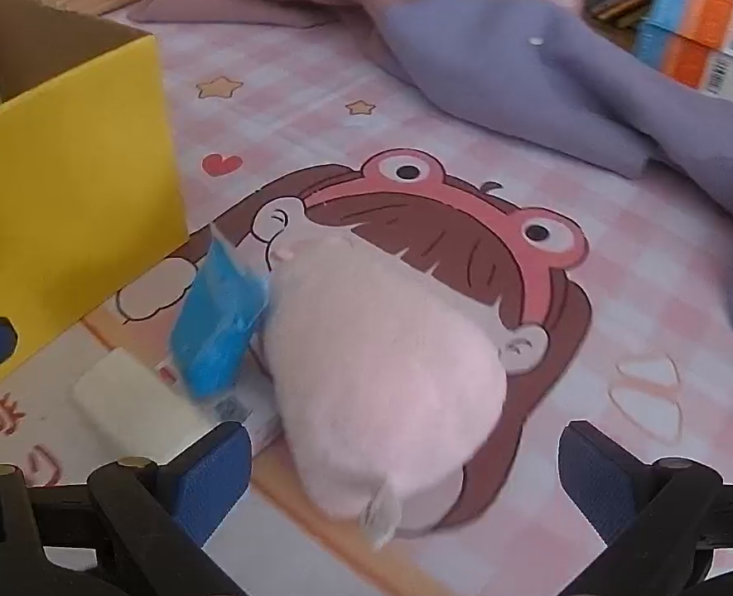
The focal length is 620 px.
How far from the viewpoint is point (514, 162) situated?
14.82 inches

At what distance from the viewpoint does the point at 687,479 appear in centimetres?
8.3

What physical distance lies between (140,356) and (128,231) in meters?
0.060

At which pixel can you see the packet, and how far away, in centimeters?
[215, 321], 22.1 centimeters

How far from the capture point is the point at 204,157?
372 millimetres

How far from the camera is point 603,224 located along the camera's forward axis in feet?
1.112

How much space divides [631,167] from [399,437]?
27.1cm

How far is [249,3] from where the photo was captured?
0.493 metres

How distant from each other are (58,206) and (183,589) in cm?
22.0

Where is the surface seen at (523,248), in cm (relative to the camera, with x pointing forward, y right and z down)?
(32.4, 8.4, -2.7)

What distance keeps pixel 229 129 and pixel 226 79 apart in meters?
0.074

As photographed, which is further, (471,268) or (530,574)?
(471,268)

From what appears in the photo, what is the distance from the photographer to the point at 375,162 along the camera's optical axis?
37.0 cm

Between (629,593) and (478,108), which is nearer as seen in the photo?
(629,593)

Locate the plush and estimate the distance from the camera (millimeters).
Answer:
(382, 380), 183 millimeters

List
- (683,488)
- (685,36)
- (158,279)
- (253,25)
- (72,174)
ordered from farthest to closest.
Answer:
(253,25)
(685,36)
(158,279)
(72,174)
(683,488)

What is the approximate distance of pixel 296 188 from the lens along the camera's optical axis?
35.2 centimetres

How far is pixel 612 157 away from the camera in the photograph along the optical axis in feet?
1.195

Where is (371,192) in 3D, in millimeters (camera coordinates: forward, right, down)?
(351, 3, -60)
